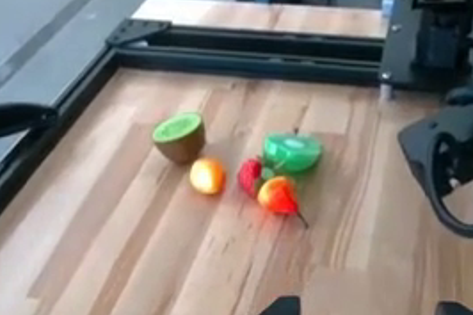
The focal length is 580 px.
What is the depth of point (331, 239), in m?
0.468
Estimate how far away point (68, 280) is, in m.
0.443
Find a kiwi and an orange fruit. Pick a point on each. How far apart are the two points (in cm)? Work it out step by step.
Kiwi: at (178, 132), depth ≈ 52.0 cm
Orange fruit: at (207, 173), depth ≈ 49.7 cm
Difference in the image plane ≈ 5.0 cm
Depth difference = 52.0 − 49.7 = 2.3 cm
Distance = √(difference in the image plane² + depth difference²) = √(5.0² + 2.3²) = 5.5 cm
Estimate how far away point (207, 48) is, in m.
0.678
